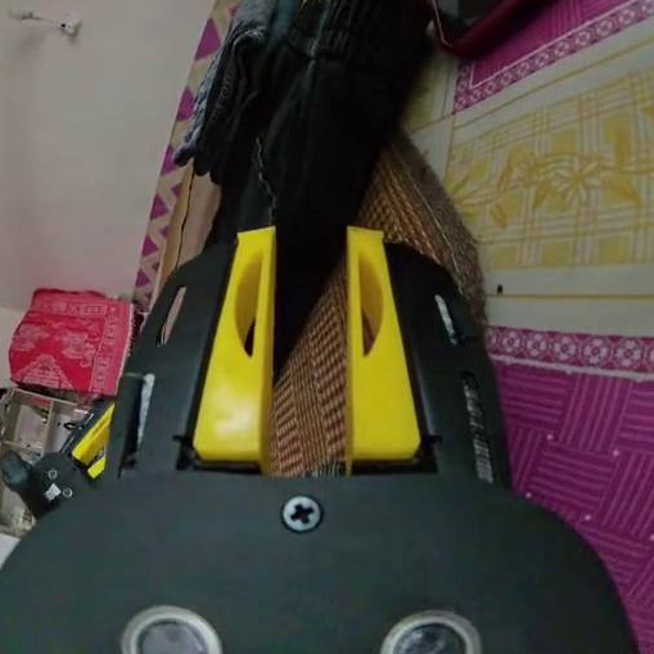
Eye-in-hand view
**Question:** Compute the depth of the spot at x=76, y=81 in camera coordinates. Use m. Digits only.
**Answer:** 1.666

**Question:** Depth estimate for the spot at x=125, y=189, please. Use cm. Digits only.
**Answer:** 245.1

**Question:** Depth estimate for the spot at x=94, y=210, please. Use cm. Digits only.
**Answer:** 255.0

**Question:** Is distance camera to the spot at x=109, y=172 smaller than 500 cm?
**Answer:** Yes.

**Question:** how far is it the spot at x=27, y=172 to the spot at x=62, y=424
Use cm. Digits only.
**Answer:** 233.9

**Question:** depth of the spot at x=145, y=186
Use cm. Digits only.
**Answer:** 246.3

